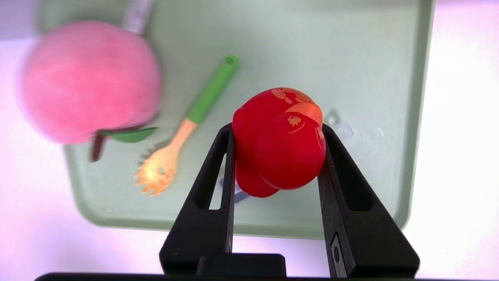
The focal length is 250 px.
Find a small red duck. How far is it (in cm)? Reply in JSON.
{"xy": [279, 142], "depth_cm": 8.9}
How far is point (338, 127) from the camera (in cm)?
25.1
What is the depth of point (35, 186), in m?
0.330
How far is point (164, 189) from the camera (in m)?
0.288
